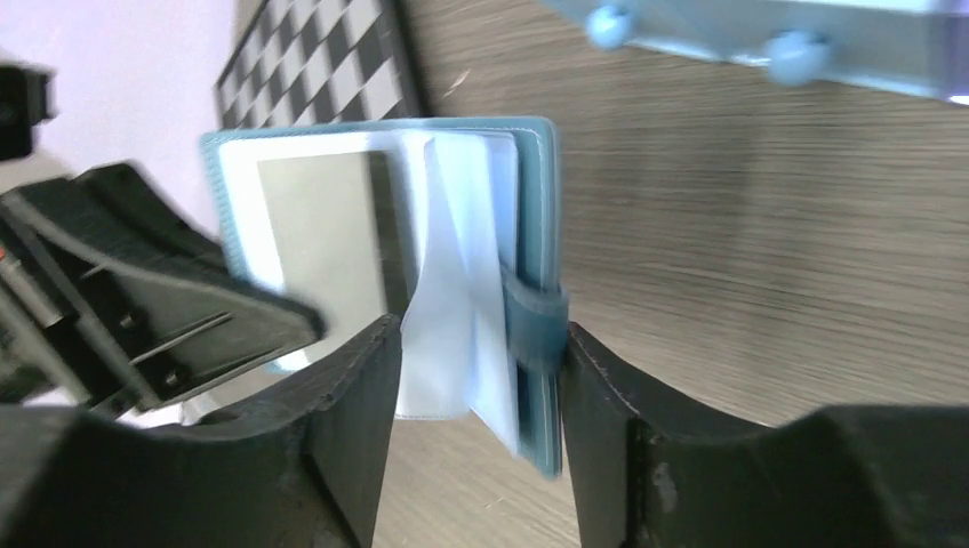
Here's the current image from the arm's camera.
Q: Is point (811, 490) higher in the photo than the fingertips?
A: no
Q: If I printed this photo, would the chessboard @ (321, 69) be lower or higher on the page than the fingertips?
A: higher
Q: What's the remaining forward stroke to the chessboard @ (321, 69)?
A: 0.307m
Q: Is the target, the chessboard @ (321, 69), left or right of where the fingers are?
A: left
